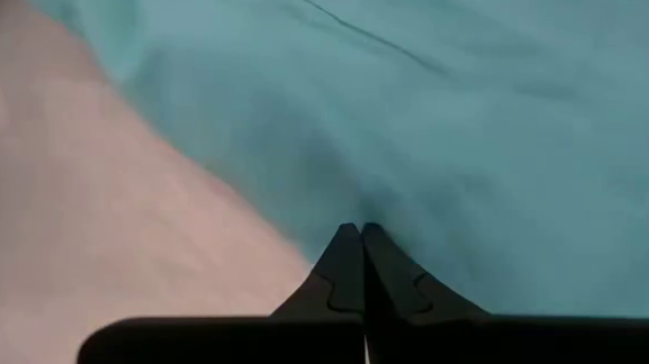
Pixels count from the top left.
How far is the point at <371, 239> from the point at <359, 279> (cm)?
2.1
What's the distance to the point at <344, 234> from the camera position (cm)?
9.6
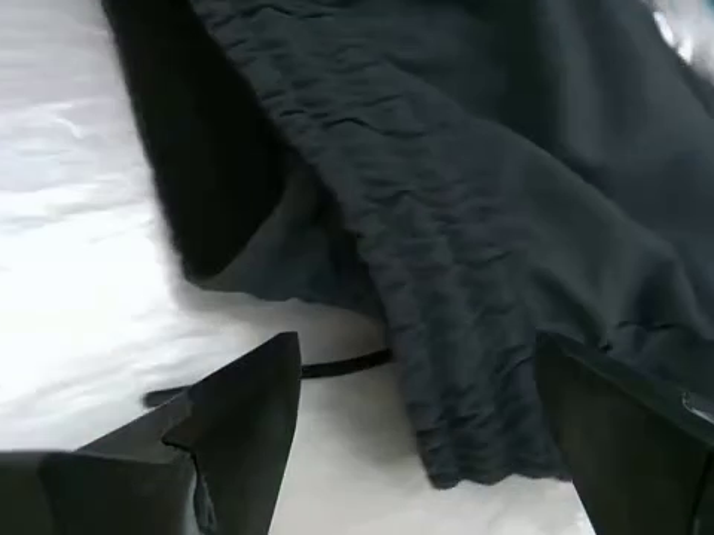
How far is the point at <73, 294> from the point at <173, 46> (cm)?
9.6
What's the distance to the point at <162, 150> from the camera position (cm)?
17.3
